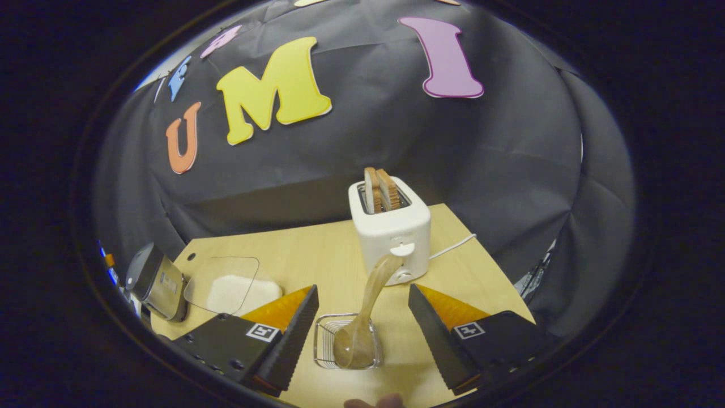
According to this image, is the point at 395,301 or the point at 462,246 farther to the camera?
the point at 462,246

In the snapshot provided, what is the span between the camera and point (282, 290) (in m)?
0.36

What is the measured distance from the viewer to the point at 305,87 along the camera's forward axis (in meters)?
0.31

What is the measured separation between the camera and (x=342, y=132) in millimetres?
380

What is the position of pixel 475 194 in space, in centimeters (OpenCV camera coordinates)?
(33.1, -8.9, 45.1)

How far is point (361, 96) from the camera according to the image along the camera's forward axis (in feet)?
1.05

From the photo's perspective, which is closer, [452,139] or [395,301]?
[395,301]

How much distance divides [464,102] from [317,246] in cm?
55.8

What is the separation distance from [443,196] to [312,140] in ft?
1.30

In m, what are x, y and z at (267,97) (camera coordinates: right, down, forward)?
(-0.234, -0.359, 0.332)

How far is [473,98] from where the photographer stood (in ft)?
0.92

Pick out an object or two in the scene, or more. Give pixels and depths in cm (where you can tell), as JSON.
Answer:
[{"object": "holder", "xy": [325, 342]}, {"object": "toaster", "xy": [391, 229], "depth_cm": 25.3}, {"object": "spoon", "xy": [362, 317]}]

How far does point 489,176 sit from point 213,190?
2.949 feet

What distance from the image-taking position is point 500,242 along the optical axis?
1.469 feet

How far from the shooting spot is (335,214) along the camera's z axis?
22.14 inches

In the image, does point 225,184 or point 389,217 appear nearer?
point 389,217

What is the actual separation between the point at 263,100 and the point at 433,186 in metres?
0.54

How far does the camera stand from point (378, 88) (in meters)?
0.30
